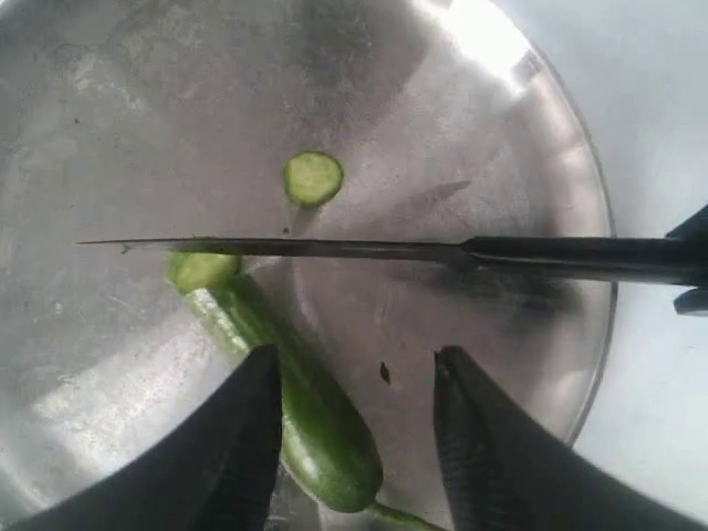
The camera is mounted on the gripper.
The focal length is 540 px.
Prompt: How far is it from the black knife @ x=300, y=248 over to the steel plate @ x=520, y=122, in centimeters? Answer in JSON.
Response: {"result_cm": 10.7}

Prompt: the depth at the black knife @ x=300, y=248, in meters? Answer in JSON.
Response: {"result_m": 0.209}

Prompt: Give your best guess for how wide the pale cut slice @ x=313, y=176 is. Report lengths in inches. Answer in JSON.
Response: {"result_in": 0.9}

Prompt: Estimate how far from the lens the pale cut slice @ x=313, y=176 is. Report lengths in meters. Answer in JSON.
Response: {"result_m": 0.210}

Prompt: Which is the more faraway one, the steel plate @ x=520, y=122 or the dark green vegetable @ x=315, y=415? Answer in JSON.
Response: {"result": "steel plate"}

